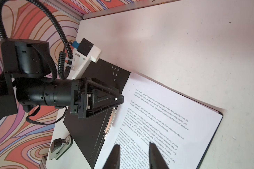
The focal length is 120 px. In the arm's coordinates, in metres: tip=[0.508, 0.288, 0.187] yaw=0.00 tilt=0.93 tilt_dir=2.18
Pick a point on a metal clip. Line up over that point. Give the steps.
Metal clip: pixel (110, 122)
Going straight down, the gripper lands at: (185, 129)
Error right in the picture ≈ -0.198 m
Error up in the picture ≈ 0.008 m
Picture right, in the arm's axes = (cos(yaw), sin(yaw)) = (cos(0.00), sin(0.00)) = (1.000, 0.000)
Picture up, in the arm's axes = (-sin(yaw), cos(yaw)) = (0.000, 1.000)
Move = error right * picture right + error up * picture up = -0.198 * (1.000, 0.000) + 0.008 * (0.000, 1.000) = (-0.198, 0.008) m
New position = tip + move = (0.508, 0.288) + (-0.198, 0.008) = (0.310, 0.296) m
Distance to move = sqrt((-0.198)^2 + 0.008^2) = 0.198 m
Lined up to begin with (within 0.02 m)? 0.198 >= 0.02, so no
